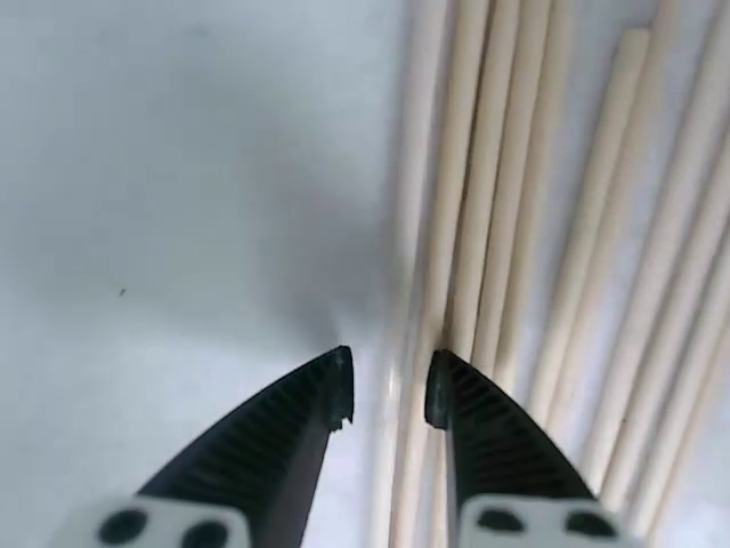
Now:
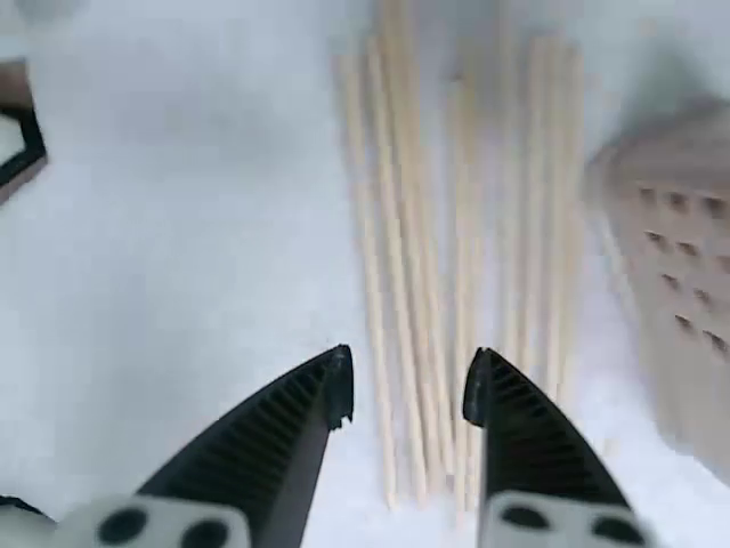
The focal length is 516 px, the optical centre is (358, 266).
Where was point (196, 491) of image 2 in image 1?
on the gripper
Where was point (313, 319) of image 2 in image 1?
hidden
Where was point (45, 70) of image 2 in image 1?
out of view
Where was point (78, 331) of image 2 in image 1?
out of view
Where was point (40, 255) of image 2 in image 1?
out of view
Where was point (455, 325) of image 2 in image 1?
hidden
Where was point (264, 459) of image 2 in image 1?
on the gripper
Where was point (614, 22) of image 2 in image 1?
out of view
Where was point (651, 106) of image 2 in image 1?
out of view
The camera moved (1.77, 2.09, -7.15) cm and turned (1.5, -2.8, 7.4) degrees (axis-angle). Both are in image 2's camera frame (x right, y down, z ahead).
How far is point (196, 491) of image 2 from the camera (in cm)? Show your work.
In image 1: it moves with the camera, so can't triangulate
Estimated depth ~ 8.2 cm
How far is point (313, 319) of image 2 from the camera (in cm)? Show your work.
In image 1: hidden, so can't triangulate
Estimated depth ~ 21.4 cm
